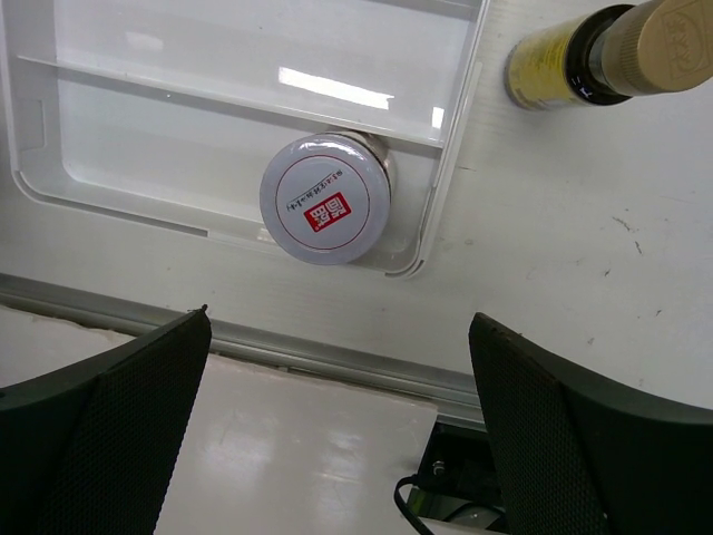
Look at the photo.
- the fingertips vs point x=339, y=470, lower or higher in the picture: higher
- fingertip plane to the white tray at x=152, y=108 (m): 0.187
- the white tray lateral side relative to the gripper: left
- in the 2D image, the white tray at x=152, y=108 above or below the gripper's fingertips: above
